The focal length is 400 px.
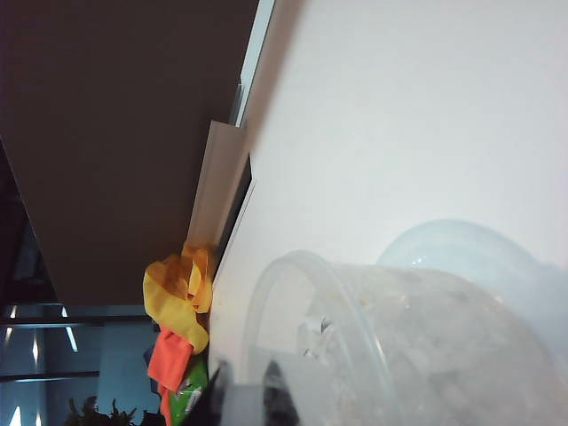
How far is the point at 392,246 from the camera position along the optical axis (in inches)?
8.78

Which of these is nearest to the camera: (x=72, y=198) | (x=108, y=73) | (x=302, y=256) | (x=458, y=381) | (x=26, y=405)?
(x=458, y=381)

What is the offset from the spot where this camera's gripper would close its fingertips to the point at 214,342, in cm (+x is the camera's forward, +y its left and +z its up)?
(65.5, 13.0, -20.5)

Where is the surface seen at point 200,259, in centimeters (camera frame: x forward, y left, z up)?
(82.1, 18.1, -9.8)

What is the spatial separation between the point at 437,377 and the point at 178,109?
544mm

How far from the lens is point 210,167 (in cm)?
64.4

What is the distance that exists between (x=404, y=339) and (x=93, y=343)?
202.89 inches

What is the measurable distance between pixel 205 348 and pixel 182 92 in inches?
20.43

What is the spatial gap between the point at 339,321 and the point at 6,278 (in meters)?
5.180

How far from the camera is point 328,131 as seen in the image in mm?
316

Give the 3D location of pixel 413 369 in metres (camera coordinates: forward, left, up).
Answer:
(0.122, -0.037, -0.048)

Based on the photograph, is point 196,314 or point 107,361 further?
point 107,361

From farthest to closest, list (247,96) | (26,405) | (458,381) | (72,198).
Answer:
(26,405), (72,198), (247,96), (458,381)

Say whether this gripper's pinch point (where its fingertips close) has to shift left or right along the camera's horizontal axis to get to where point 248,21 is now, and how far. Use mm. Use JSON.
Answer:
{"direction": "left", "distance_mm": 41}

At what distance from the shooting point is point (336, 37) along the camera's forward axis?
1.024 feet

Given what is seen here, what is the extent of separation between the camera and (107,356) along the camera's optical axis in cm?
292.2

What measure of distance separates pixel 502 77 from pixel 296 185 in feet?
0.765

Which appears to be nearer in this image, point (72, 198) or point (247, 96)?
point (247, 96)

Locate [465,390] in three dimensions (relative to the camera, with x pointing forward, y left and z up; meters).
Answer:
(0.124, -0.054, -0.055)

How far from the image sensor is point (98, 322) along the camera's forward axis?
3.049 metres

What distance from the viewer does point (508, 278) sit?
0.497ft

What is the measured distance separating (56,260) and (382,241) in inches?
33.62

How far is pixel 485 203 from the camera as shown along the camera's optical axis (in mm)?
164

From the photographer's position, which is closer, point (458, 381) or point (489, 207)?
point (458, 381)

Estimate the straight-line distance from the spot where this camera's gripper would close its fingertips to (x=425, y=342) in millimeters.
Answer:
64

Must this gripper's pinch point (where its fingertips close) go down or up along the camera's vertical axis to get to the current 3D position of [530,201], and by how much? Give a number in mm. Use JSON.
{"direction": "up", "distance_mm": 41}

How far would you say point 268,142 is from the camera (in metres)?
0.482
